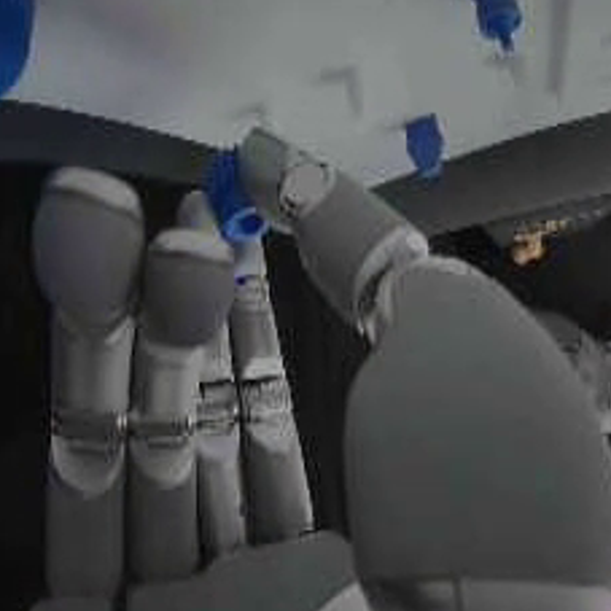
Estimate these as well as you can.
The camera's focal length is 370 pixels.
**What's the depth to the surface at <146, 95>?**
4.9 inches.

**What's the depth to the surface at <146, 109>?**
5.2 inches.

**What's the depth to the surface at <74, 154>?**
6.0 inches.

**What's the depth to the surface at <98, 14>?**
3.2 inches.

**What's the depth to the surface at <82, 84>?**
4.1 inches.

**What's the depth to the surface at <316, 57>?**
5.0 inches.

